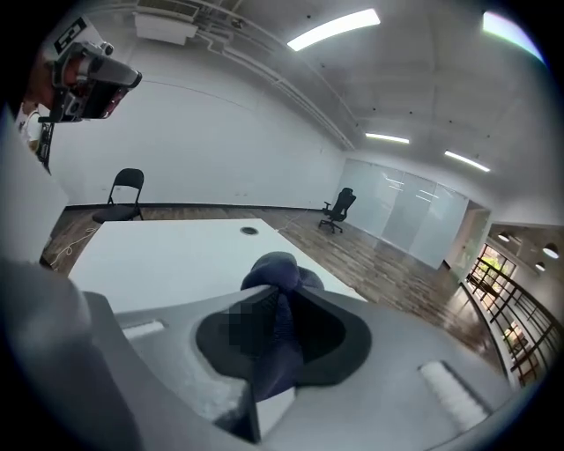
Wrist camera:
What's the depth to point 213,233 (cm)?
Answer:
37.9 cm, roughly.
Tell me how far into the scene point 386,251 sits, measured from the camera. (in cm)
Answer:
Approximately 271.3 cm.
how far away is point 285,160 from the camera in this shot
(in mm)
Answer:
The camera is 3018 mm from point 285,160.
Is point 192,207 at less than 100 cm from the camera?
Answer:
no
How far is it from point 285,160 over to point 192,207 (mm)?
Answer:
Roughly 2279 mm.
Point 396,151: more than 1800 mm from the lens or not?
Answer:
yes
